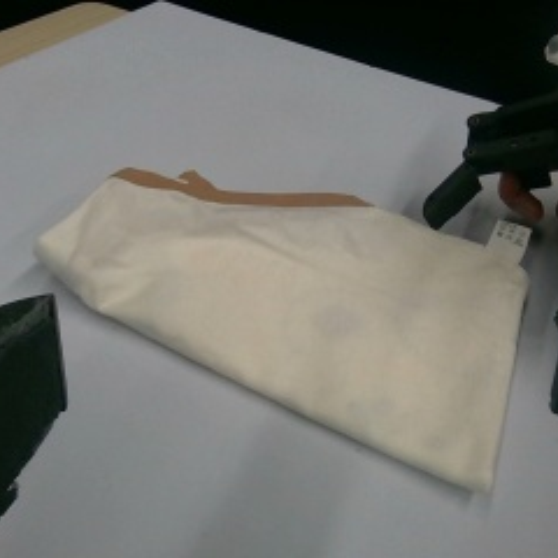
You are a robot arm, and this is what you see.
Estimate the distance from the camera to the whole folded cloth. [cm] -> 26.0 centimeters
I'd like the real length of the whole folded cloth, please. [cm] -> 22.8 centimeters
